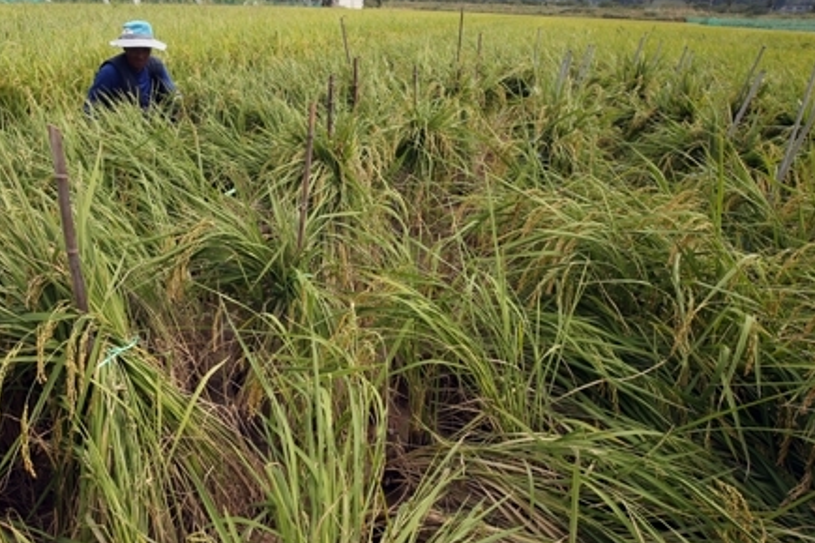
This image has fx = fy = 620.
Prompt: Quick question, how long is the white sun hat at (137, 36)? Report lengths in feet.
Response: About 1.1 ft.

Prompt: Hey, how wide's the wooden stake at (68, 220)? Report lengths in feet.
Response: About 0.1 ft.

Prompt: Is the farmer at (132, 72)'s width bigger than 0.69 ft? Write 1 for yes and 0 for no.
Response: 1

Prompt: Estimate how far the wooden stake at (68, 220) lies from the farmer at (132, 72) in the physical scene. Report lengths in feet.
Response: About 8.3 ft.

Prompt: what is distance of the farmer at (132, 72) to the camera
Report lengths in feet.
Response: About 12.7 ft.

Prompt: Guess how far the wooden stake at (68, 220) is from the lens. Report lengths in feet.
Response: About 5.6 ft.

